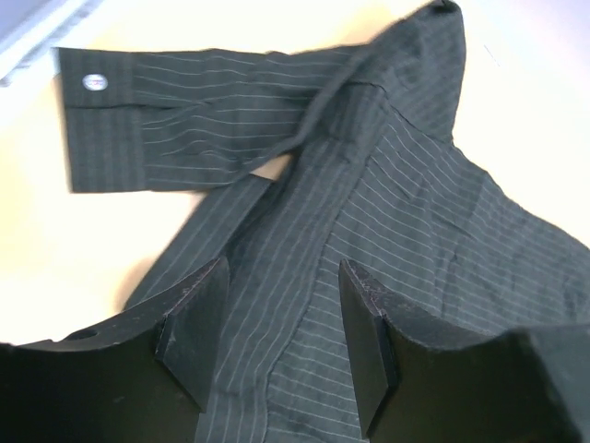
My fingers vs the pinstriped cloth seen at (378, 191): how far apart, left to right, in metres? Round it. The lateral shift required before the jaws line up with the pinstriped cloth seen at (378, 191) is 0.09 m right.
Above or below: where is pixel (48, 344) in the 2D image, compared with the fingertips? Pixel (48, 344) appears below the fingertips in the 2D image.
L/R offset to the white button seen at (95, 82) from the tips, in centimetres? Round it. Seen from the wrist camera, the white button seen at (95, 82) is offset from the fingertips by 15 cm left.
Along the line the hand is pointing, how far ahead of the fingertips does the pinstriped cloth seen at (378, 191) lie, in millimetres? Projected onto the approach axis, the distance from the fingertips to the pinstriped cloth seen at (378, 191) comes to 186 mm.
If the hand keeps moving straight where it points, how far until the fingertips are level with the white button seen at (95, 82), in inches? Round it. Ignoring sideways offset, the white button seen at (95, 82) is ahead of the fingertips along the gripper's axis by 7 in.
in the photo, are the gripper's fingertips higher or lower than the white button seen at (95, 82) In the photo, the gripper's fingertips appear lower than the white button seen at (95, 82).
